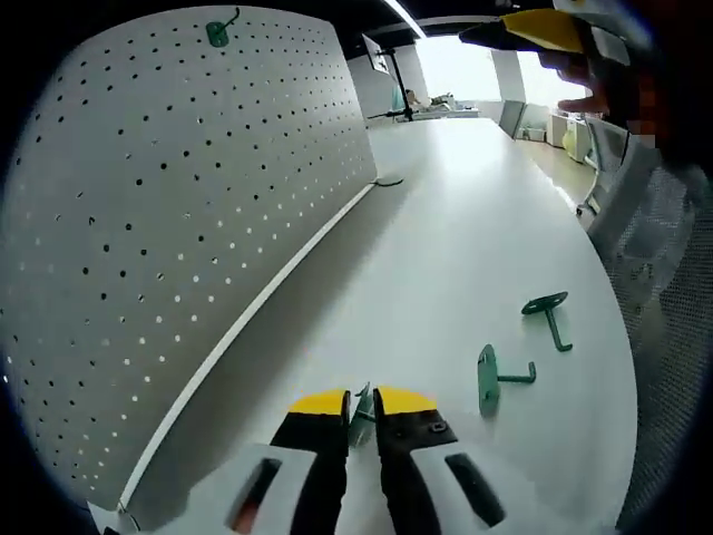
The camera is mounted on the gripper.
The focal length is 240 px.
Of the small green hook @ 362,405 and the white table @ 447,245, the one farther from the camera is the white table.
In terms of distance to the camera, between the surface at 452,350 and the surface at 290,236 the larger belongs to the surface at 290,236.
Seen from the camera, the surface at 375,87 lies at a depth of 385 cm.
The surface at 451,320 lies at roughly 17 cm from the camera.
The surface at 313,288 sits 25 cm from the camera.
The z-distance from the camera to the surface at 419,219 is 30 cm.
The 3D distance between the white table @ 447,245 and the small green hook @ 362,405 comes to 19 cm.
